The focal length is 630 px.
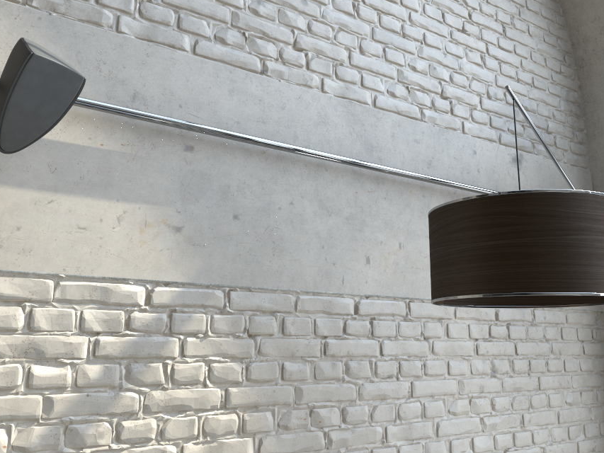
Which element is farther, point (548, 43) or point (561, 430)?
point (548, 43)

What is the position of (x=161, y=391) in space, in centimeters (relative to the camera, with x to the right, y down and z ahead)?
(-42, 49, 191)

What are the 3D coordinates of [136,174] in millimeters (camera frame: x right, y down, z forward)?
(-516, -163, 1960)

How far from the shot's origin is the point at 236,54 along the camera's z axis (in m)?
2.24

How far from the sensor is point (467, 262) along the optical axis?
5.49 ft

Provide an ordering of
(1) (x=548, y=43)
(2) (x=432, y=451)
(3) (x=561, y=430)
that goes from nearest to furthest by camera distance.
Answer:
1. (2) (x=432, y=451)
2. (3) (x=561, y=430)
3. (1) (x=548, y=43)

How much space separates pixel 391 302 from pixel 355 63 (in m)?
0.99

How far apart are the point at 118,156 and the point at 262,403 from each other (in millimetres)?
922

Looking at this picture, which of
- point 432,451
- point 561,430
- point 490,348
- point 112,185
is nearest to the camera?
point 112,185

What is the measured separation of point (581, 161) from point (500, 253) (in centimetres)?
216

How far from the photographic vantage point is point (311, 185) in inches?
92.3

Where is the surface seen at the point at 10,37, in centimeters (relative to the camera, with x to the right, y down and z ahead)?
(-84, -54, 180)

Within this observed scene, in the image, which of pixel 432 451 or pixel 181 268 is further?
pixel 432 451

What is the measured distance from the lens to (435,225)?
1.82 m

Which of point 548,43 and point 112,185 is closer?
point 112,185

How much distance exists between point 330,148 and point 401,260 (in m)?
0.55

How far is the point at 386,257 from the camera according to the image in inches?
98.6

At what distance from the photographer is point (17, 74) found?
1.49 m

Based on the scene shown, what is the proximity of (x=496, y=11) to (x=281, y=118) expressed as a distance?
159cm

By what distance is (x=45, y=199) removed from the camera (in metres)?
1.80

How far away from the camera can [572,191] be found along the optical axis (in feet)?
5.27

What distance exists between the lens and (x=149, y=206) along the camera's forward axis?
197cm

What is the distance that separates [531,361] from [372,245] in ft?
3.50
